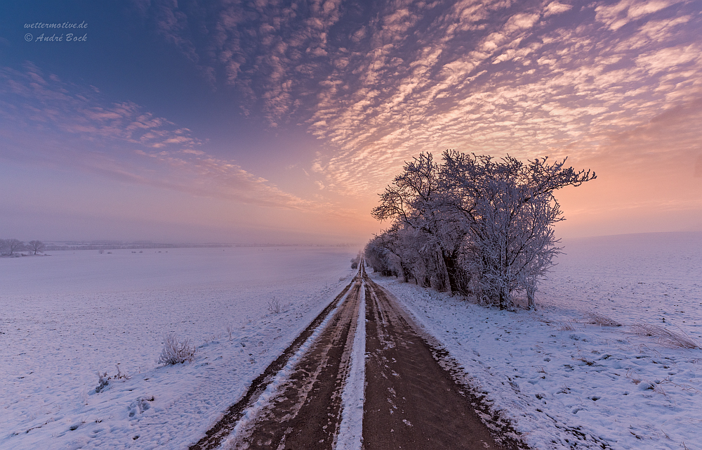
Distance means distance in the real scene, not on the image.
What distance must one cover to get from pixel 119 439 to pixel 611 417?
956 cm

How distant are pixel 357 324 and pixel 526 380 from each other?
7215 mm

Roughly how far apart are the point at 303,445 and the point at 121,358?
13.2 metres

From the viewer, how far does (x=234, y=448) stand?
4203 millimetres

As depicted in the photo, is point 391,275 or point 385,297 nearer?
point 385,297

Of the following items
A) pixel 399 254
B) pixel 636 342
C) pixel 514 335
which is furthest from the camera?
pixel 399 254

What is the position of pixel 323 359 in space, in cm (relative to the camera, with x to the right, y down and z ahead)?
(-89, 429, 792)

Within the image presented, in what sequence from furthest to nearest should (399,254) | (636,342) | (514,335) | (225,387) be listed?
(399,254), (514,335), (636,342), (225,387)

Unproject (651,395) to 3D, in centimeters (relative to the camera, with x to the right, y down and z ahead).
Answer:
(637, 361, 527)

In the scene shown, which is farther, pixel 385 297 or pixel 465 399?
pixel 385 297

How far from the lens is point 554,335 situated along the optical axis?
30.1 ft

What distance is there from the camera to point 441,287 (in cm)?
2289

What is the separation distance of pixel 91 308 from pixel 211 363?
26.9 meters

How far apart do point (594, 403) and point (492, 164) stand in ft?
40.6

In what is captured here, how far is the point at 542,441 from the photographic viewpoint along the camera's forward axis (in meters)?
4.35

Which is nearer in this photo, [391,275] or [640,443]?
[640,443]

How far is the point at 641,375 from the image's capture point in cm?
601

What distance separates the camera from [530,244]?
13.2 m

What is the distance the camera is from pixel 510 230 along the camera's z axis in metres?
13.6

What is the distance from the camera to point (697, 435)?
162 inches

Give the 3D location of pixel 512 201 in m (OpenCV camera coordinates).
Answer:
(8.70, -1.27, 13.40)

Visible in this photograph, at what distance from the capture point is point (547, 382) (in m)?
6.32

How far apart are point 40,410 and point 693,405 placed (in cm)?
1609
